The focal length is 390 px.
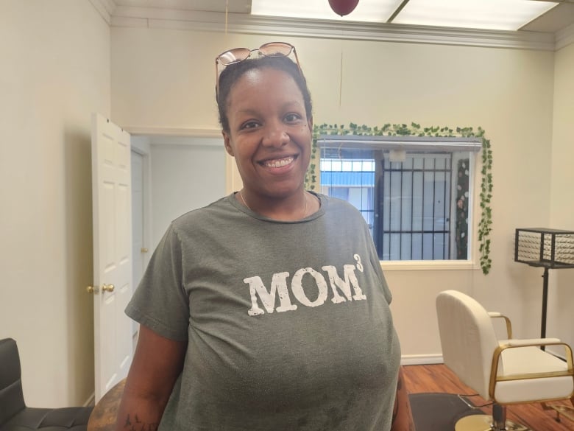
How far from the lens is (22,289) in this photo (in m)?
1.67

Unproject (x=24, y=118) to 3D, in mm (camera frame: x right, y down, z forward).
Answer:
(-1151, -423, 1697)

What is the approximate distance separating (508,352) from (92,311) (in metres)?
2.52

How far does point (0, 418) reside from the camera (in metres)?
1.44

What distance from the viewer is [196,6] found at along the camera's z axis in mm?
2609

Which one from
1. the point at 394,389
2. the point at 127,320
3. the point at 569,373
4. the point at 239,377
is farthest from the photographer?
the point at 127,320

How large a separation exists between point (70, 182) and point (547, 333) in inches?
146

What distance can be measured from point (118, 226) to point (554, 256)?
9.90 ft

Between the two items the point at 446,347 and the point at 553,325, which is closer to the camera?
the point at 446,347

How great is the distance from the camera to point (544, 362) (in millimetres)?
2076

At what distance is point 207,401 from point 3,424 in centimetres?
141

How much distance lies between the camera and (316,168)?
289cm

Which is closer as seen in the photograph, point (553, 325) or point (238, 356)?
point (238, 356)

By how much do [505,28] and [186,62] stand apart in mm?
2433

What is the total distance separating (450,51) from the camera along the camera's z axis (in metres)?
3.02

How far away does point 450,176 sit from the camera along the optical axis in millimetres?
3203

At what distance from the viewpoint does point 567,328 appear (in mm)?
3006

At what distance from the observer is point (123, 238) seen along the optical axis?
259 centimetres

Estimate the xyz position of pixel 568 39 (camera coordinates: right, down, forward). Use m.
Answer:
(2.18, -1.36, 3.00)

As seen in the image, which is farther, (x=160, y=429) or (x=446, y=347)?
(x=446, y=347)

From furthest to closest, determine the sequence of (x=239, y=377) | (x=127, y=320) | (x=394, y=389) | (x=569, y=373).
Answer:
(x=127, y=320), (x=569, y=373), (x=394, y=389), (x=239, y=377)

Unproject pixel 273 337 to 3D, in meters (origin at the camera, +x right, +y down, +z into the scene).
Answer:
(-0.02, 0.18, 0.56)

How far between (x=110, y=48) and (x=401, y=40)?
2.13m
